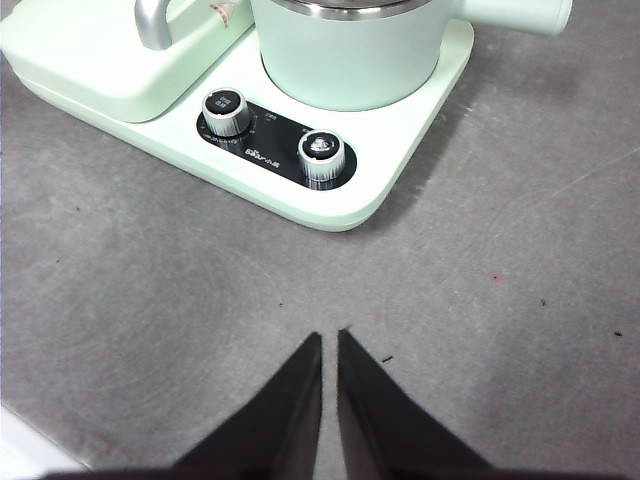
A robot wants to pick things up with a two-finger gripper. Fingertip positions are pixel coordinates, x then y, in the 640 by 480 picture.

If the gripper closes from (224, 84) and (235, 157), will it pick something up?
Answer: Yes

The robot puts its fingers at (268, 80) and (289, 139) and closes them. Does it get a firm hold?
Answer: No

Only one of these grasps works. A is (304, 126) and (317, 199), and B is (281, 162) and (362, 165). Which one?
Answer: B

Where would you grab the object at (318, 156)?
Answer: [[285, 161], [358, 158]]

